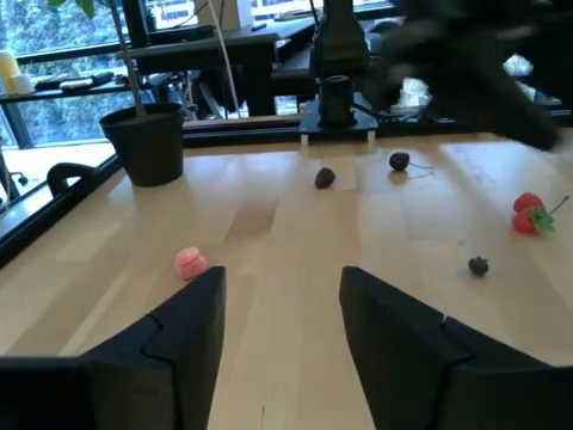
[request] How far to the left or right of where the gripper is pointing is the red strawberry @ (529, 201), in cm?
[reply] About 25.8 cm right.
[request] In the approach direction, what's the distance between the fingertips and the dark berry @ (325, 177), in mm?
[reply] 387 mm from the fingertips.
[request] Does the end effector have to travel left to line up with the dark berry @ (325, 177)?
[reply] No
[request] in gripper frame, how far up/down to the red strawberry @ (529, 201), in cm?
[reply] Shift 5.5 cm down.
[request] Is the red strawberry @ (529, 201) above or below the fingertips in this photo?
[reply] In the photo, the red strawberry @ (529, 201) is above the fingertips.
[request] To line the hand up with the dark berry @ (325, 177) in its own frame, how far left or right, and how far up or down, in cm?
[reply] Move 8.4 cm right and 6.4 cm down.
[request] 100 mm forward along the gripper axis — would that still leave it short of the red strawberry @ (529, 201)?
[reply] Yes
